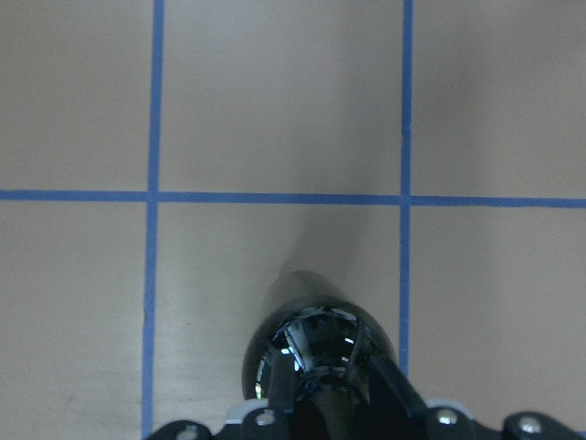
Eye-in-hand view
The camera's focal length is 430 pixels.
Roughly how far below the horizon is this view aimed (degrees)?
86 degrees

